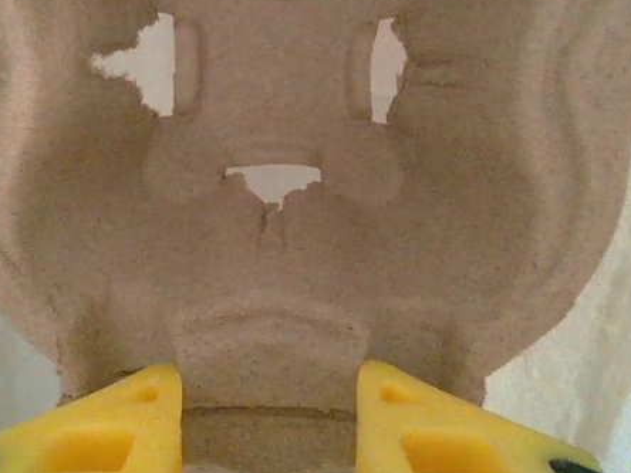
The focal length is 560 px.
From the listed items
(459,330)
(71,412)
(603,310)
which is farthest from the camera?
(603,310)

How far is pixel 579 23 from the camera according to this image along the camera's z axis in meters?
0.08

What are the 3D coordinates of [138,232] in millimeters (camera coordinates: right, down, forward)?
(-31, -1, 96)

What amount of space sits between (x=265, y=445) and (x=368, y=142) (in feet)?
0.19

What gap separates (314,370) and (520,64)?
5.6cm

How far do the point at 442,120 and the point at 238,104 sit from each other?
40 millimetres

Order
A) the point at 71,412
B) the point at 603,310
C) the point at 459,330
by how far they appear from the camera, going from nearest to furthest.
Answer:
the point at 71,412 < the point at 459,330 < the point at 603,310

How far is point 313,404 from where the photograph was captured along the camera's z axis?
0.09 meters

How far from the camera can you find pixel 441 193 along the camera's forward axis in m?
0.10

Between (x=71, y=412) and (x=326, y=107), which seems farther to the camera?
(x=326, y=107)

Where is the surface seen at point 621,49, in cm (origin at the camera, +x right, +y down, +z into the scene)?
(4.3, -2.6, 7.9)

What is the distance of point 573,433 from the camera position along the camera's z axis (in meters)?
0.27

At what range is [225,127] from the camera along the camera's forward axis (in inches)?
4.30

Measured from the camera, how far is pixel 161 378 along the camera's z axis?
0.274ft

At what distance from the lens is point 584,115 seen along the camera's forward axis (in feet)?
0.27

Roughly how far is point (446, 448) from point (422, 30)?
6.7 centimetres

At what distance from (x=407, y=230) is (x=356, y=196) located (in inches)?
0.48

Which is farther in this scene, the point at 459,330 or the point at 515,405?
the point at 515,405

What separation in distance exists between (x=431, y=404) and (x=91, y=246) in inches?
2.32

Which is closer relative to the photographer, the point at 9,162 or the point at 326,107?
the point at 9,162

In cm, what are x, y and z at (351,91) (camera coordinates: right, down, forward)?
(0.7, -2.9, 11.0)

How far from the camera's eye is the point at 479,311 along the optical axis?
3.68 inches

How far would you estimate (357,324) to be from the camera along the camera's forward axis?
9.2 cm
